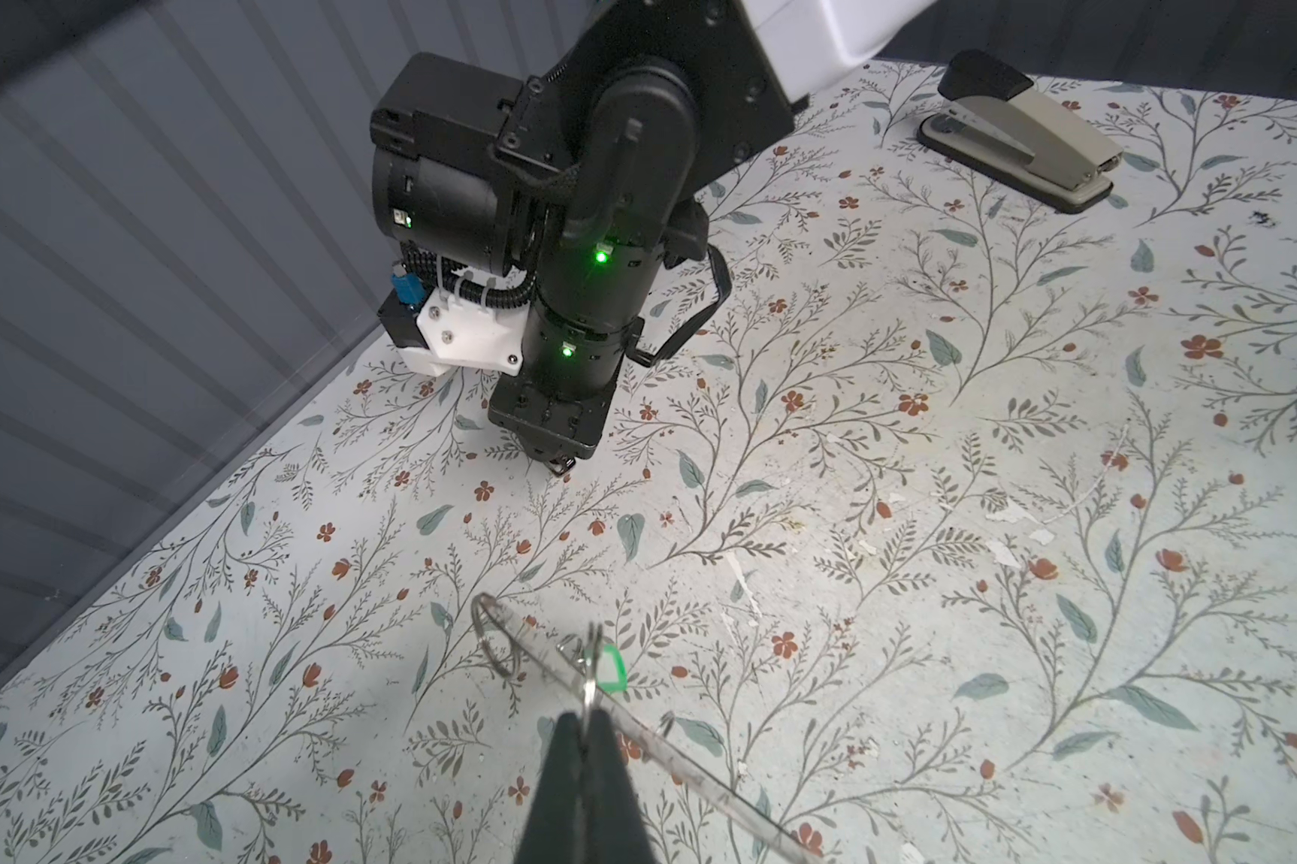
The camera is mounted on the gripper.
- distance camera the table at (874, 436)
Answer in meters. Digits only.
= 0.340
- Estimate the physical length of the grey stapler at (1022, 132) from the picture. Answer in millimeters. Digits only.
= 138
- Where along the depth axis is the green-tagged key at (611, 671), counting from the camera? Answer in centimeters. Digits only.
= 31.1
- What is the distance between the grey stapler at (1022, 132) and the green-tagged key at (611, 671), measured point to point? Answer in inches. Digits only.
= 19.3
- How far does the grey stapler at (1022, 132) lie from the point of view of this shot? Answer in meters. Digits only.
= 0.392
